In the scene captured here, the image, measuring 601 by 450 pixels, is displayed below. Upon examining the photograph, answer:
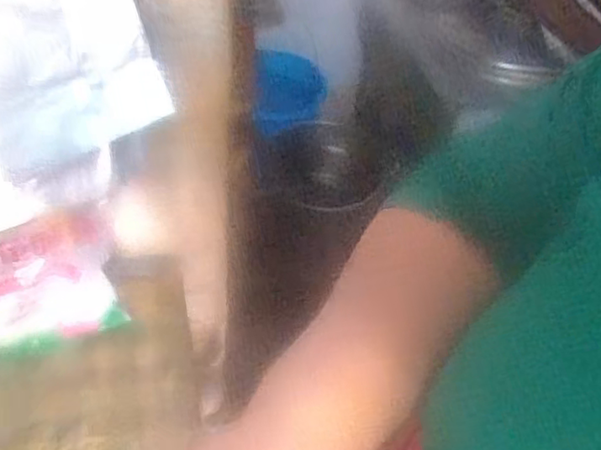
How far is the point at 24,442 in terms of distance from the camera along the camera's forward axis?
0.64 metres

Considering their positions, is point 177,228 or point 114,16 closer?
point 114,16

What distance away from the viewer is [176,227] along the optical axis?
2.733ft

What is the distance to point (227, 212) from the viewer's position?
865mm

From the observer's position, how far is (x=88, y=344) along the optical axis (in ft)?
2.40

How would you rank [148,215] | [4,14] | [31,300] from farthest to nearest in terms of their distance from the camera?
[148,215]
[31,300]
[4,14]

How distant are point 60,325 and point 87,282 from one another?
60 mm

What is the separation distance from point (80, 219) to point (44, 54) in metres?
0.20

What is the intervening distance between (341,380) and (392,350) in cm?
3.5

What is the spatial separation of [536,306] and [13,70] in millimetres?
435

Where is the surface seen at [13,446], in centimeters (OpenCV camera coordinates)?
(-29.8, 22.9, 63.3)

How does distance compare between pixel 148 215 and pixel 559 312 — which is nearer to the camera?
pixel 559 312

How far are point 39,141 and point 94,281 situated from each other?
0.739ft

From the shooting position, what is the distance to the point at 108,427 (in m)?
0.68

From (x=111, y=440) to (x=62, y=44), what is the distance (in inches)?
16.26

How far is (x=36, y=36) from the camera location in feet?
1.63

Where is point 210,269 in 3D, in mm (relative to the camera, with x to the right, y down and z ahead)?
(-135, 66, 929)

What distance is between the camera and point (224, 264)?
0.94 m

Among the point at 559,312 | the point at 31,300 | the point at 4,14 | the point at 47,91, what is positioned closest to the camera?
the point at 559,312

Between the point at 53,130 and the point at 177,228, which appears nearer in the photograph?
the point at 53,130

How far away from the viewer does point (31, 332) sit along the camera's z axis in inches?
27.21

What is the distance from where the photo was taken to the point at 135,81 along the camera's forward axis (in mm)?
575

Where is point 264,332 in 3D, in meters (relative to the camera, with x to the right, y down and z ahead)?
(-0.062, 0.183, 1.053)
